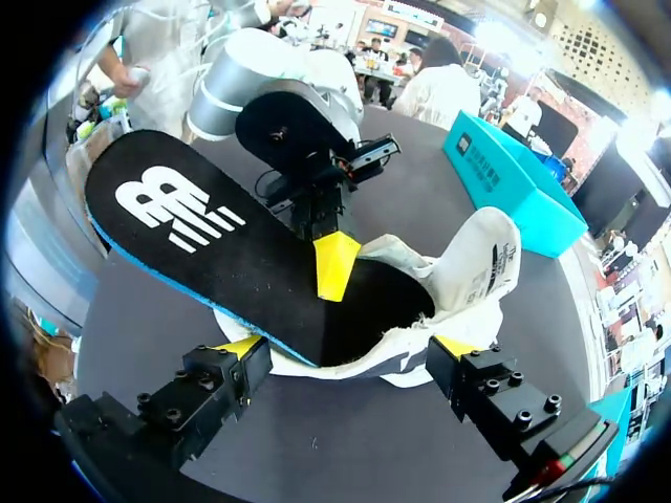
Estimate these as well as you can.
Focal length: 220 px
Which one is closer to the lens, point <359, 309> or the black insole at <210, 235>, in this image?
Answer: The black insole at <210, 235>.
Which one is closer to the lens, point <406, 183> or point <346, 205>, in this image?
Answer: Point <346, 205>.
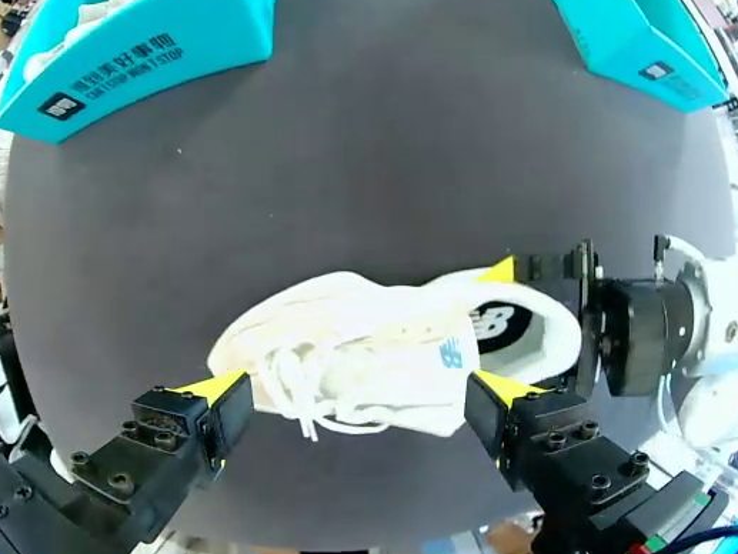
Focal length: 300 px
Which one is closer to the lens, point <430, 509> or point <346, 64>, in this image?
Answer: Point <346, 64>.
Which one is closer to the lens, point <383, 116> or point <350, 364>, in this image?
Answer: Point <350, 364>.
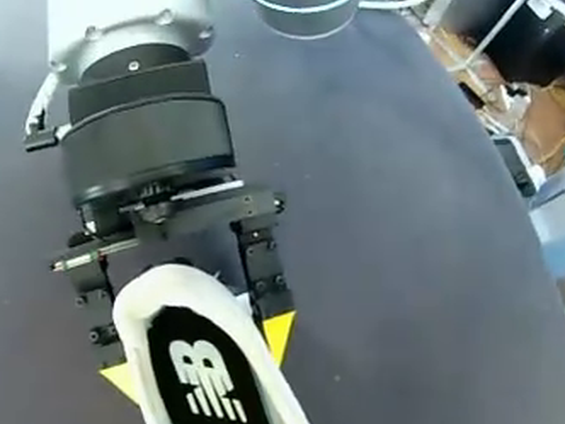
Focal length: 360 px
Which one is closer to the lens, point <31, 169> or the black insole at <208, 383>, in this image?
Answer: The black insole at <208, 383>.
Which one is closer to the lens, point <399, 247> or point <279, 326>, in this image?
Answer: Point <279, 326>.
